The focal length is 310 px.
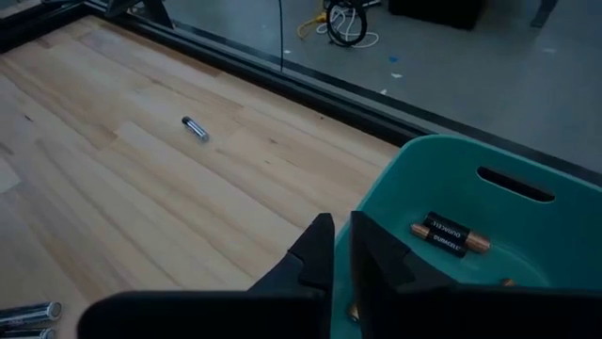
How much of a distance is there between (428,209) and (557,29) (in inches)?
96.37

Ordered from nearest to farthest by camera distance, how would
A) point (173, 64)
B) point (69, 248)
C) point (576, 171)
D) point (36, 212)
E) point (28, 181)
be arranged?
point (69, 248)
point (36, 212)
point (28, 181)
point (173, 64)
point (576, 171)

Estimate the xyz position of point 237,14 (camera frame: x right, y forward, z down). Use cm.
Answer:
(-51.7, 238.6, -122.0)

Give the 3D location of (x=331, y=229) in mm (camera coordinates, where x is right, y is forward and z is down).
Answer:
(8, 88, 17)

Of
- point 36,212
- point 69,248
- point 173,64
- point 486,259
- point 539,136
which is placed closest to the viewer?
point 486,259

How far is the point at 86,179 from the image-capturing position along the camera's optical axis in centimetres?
31.2

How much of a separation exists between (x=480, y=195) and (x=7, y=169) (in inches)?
18.22

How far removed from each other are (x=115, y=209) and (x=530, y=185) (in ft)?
1.12

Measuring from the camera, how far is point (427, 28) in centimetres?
204.9

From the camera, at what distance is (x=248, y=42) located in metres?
2.11

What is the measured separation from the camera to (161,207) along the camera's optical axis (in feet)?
0.93

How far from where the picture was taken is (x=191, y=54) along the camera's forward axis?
0.44 meters

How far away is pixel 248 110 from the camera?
363 millimetres

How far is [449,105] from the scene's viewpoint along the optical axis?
156.5cm

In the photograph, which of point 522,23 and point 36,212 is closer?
point 36,212

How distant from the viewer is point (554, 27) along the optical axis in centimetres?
195.5

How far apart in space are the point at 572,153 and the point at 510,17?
1.25m

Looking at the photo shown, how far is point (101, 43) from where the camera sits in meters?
0.49

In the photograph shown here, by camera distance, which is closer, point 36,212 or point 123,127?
point 36,212

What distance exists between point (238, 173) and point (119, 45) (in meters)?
0.35

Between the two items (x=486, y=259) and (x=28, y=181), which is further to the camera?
(x=28, y=181)

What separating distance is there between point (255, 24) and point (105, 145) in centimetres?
219.9

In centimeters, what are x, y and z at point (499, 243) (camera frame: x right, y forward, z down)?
(15.3, 23.7, 5.7)
